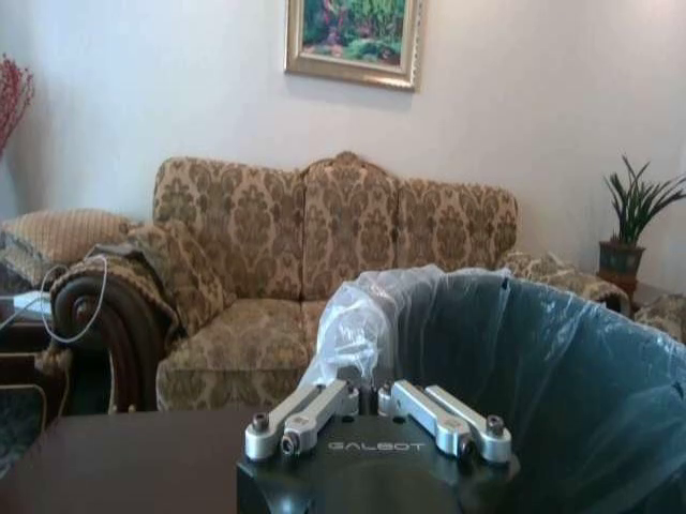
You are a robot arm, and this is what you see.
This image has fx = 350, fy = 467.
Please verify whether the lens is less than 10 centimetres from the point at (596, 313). no
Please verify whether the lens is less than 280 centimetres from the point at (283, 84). yes
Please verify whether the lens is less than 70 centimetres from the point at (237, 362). no
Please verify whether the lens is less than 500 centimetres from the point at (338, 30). yes
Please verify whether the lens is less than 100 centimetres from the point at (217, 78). no
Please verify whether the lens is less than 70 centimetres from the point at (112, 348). no
